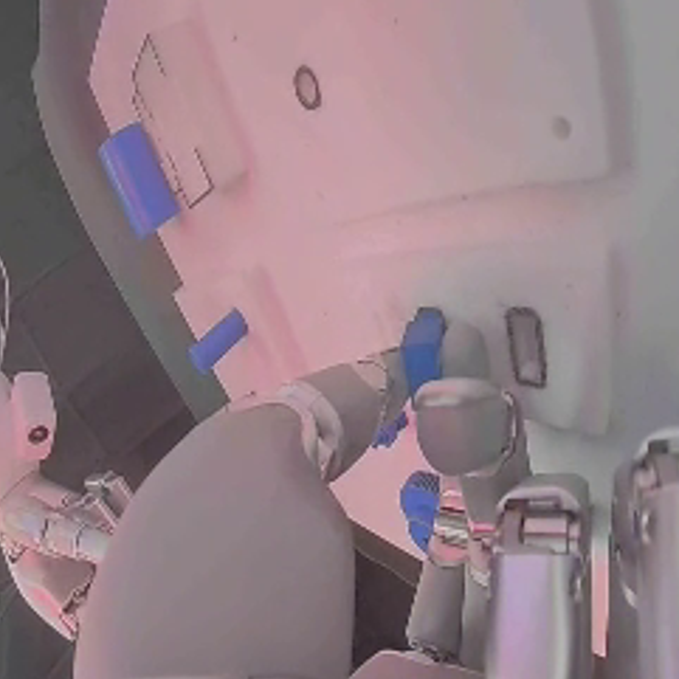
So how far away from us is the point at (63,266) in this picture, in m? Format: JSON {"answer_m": 0.919}
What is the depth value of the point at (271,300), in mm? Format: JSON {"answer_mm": 226}
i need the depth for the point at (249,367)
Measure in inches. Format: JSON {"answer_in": 11.2}
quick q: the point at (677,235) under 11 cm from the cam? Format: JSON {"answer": true}
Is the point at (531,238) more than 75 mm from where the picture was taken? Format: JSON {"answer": true}
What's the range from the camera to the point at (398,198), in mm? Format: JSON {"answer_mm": 121}
